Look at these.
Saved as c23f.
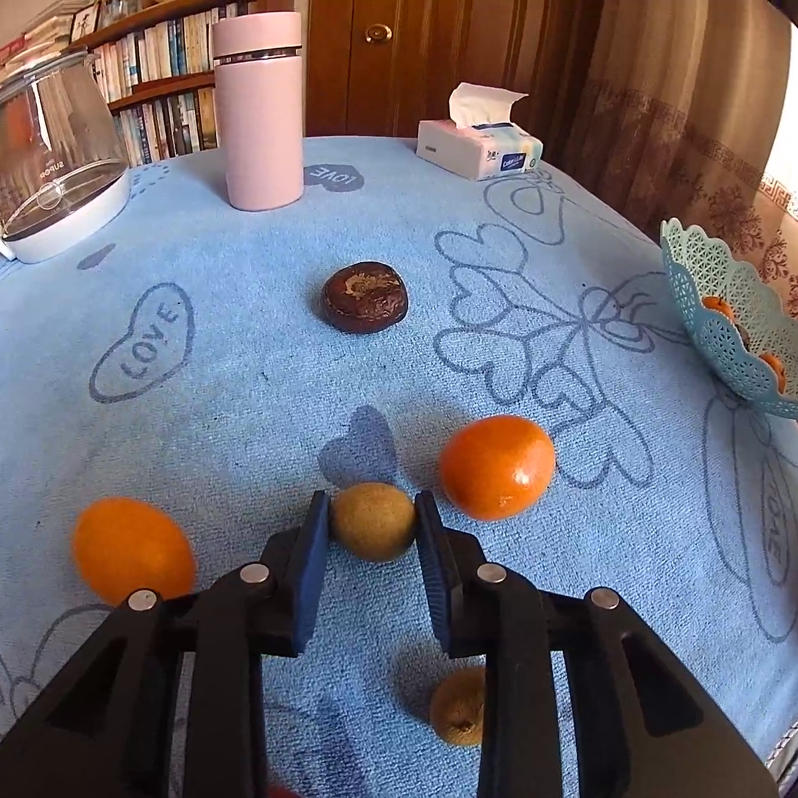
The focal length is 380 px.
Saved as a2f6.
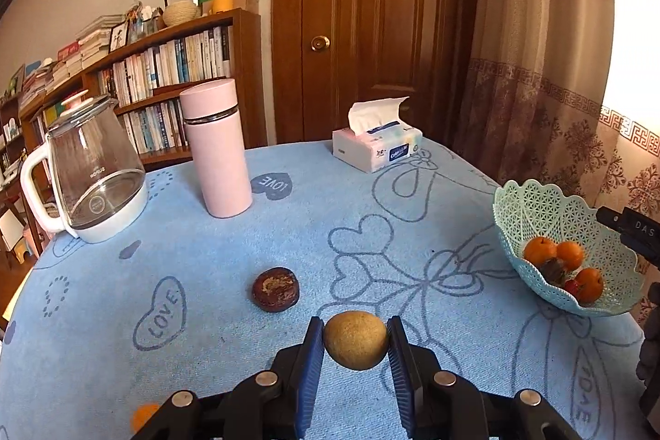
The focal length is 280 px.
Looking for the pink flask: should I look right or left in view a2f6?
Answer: left
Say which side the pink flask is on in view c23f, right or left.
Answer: left
